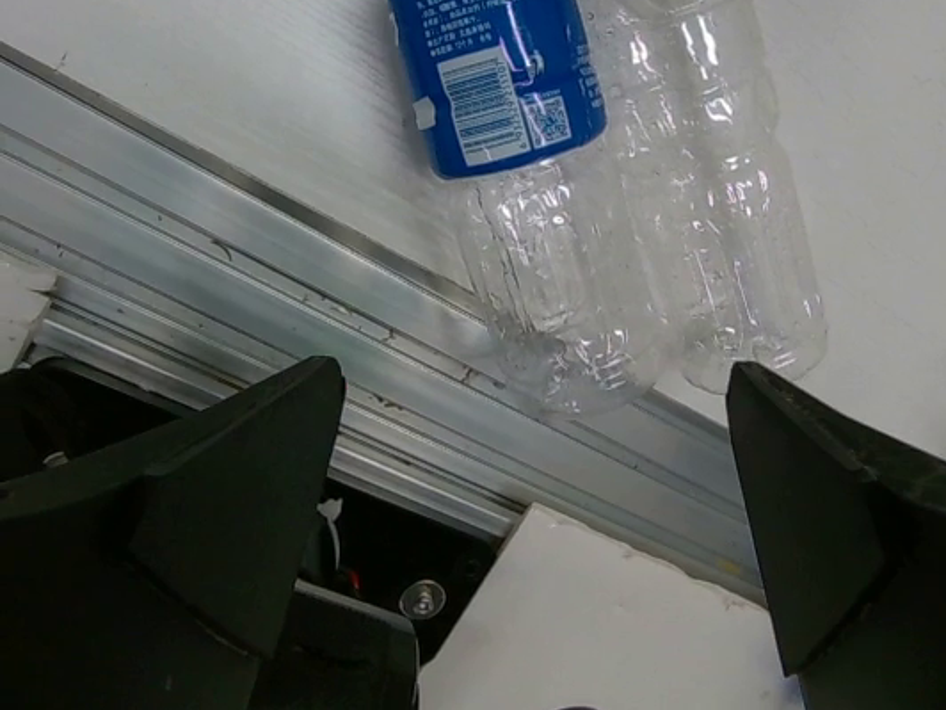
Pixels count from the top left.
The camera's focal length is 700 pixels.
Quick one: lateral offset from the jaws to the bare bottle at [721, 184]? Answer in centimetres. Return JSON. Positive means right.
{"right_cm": 6.7}

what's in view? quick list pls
Two clear plastic bottles, one with a blue label, a white surface, metal rails and two dark gripper fingers.

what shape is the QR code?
Roughly square

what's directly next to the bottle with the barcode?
Another clear plastic bottle, without a visible label

